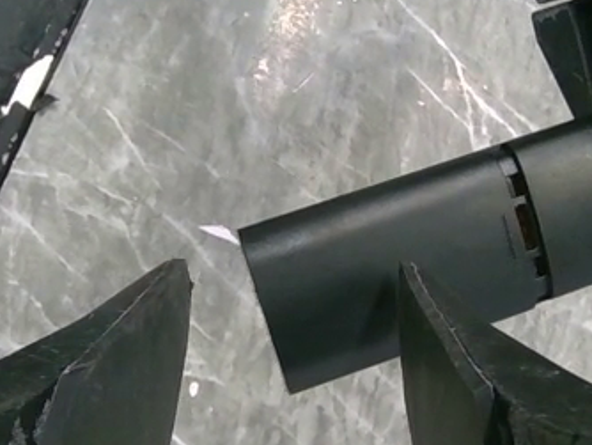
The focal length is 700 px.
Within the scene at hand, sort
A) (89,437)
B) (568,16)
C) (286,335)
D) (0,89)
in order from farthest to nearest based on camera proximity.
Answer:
(0,89)
(568,16)
(286,335)
(89,437)

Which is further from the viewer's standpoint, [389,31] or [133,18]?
[389,31]

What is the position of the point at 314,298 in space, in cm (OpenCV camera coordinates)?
(0.4, 1.6, 15.3)

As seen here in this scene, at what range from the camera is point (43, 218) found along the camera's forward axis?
1.202 feet

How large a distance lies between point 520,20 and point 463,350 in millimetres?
420

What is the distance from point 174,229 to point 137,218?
0.069 ft

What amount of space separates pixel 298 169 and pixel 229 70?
70 millimetres

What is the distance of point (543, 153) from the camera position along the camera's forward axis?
0.526 ft

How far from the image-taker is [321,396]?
16.44 inches

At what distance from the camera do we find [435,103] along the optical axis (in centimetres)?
44.3

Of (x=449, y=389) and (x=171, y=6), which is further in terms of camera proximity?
(x=171, y=6)

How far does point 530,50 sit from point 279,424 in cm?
29.5

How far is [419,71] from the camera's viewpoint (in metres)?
0.439

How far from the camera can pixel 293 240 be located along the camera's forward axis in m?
0.153

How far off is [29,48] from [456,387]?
337 millimetres

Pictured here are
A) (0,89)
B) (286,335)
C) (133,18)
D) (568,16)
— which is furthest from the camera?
(133,18)

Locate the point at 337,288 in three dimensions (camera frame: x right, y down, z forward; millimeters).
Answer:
(9, 14, 153)

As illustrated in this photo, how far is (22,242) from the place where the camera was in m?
0.363

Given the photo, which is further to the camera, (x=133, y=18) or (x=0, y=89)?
(x=133, y=18)

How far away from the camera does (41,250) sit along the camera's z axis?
36.6 cm

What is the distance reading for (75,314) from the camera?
0.372 metres

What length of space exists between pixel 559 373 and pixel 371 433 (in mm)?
357

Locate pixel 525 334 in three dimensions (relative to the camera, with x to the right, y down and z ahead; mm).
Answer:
(154, 74, 465)
